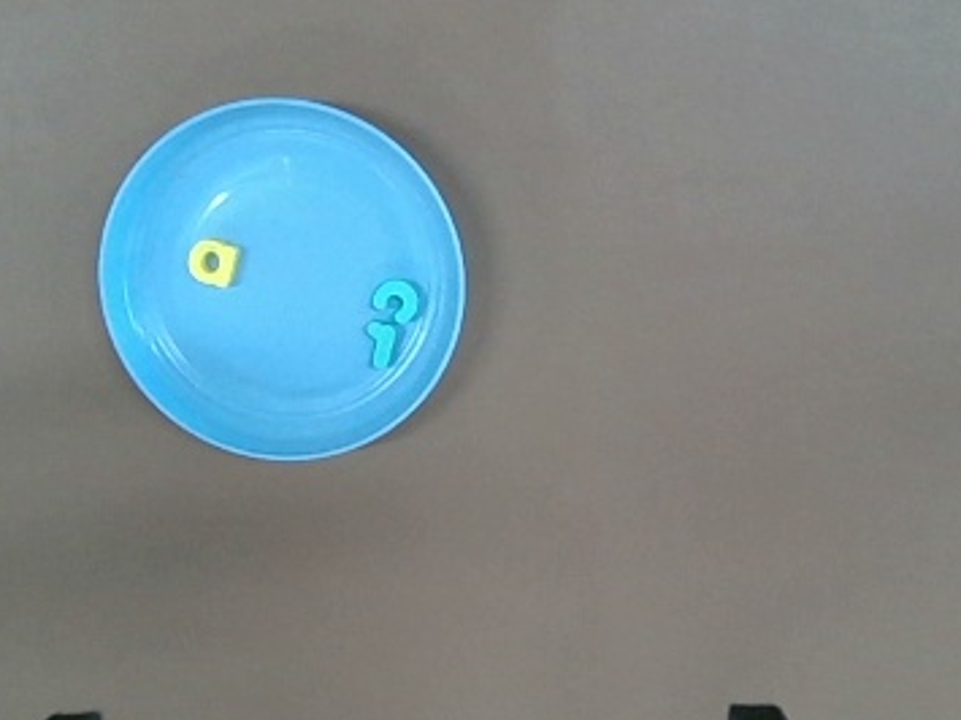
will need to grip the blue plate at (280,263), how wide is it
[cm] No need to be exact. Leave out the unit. 20
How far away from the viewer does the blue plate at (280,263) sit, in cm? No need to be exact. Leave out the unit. 58
